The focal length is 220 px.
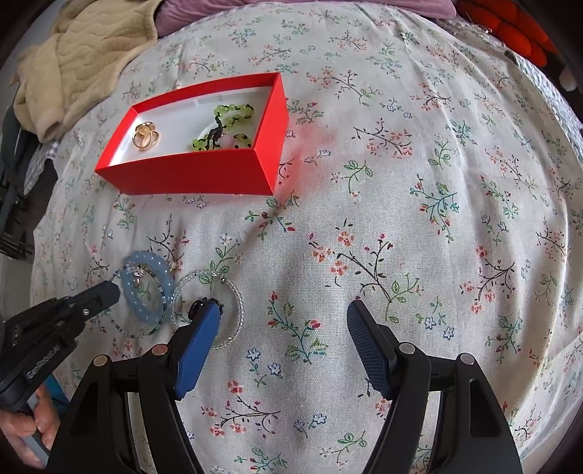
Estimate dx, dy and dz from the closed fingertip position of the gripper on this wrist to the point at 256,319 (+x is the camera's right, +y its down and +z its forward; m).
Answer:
(-0.021, 0.015, 0.022)

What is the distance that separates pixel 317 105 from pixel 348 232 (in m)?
0.138

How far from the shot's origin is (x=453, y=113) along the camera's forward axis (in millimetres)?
161

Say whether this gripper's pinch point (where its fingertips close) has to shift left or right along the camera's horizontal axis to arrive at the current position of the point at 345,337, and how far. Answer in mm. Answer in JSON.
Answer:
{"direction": "right", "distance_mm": 38}

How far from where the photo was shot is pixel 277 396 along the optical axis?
13.0cm

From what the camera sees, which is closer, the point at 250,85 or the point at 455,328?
the point at 455,328

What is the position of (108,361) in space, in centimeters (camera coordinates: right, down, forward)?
(-7.3, 4.7, 6.2)

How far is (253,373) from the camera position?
0.455 ft

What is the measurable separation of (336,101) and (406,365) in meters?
0.227

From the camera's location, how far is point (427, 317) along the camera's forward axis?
0.410 feet

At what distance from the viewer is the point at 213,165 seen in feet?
0.467

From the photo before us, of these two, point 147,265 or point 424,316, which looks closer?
point 424,316

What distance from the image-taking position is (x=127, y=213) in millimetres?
199

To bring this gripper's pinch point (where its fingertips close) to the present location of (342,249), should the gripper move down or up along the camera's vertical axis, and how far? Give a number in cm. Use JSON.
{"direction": "up", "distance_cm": 3.4}

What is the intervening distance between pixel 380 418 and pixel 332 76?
0.323 m

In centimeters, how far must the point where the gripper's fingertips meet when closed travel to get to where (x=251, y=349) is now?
4.6

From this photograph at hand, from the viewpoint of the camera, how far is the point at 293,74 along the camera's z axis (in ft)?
0.687

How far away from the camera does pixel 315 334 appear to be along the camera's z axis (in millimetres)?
138

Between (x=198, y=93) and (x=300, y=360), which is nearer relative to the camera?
(x=300, y=360)

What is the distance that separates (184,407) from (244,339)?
0.277ft

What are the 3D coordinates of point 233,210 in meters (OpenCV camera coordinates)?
(-0.042, -0.028, 0.174)

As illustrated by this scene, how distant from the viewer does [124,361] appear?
0.212ft

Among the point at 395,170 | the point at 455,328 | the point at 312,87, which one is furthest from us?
the point at 312,87

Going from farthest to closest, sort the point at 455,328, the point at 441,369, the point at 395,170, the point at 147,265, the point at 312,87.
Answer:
the point at 312,87 > the point at 147,265 > the point at 395,170 > the point at 455,328 > the point at 441,369

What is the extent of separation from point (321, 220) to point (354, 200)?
29mm

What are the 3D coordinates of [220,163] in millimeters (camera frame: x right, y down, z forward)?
(-43, -56, 140)

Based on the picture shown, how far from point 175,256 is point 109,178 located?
0.117 metres
